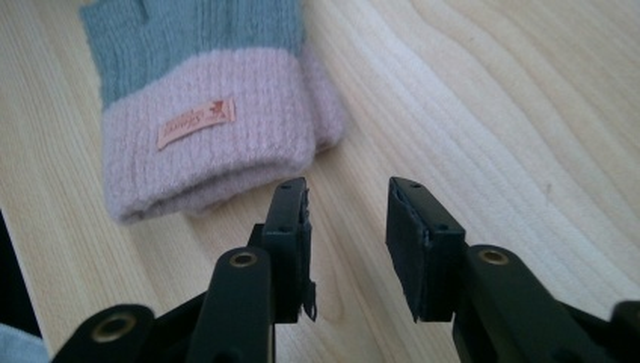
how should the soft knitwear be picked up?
pinch a fold gently, don't snag the knit
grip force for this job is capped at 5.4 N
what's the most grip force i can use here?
5.4 N
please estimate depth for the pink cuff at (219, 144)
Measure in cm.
11.5
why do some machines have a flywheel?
it stores rotational energy and helps keep the speed steady.
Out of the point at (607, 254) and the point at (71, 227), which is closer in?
point at (607, 254)
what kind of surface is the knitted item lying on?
a light wood-grain tabletop
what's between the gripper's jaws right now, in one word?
nothing
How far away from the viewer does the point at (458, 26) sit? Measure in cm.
15.7
